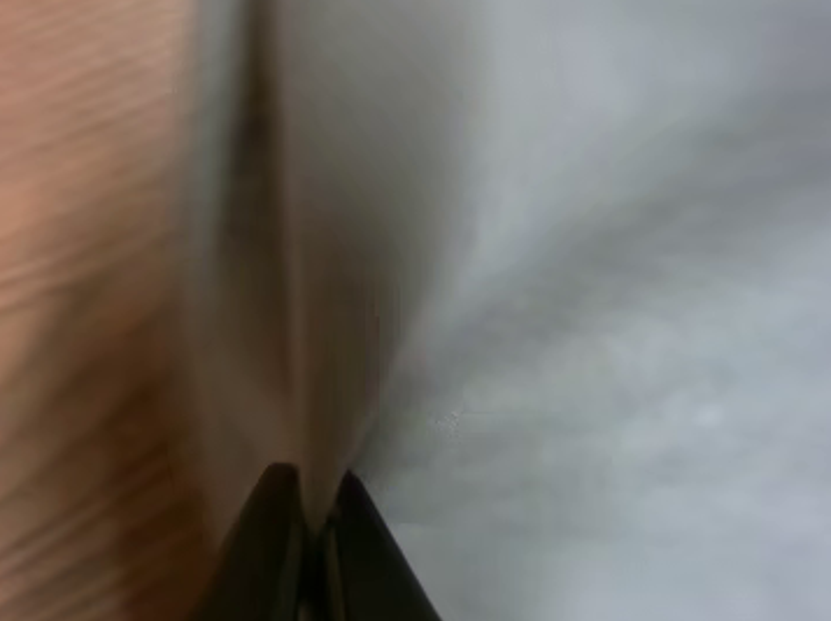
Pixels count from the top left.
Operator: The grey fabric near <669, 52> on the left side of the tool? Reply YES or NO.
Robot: NO
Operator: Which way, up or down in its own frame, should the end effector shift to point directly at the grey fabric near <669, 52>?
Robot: Up
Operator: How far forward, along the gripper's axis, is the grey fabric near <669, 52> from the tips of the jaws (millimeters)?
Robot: About 131 mm
